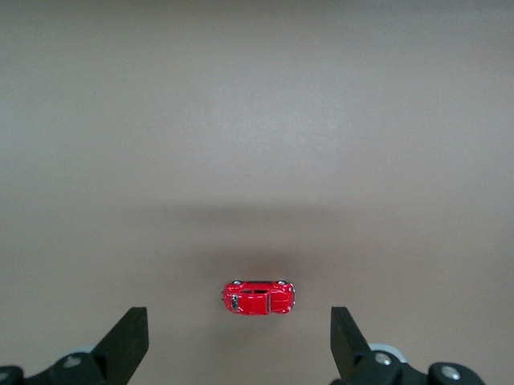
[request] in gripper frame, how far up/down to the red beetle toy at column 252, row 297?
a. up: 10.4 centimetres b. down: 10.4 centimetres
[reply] b. down: 10.4 centimetres
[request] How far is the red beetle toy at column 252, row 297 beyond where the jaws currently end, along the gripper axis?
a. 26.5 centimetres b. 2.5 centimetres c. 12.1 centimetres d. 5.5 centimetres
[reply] a. 26.5 centimetres
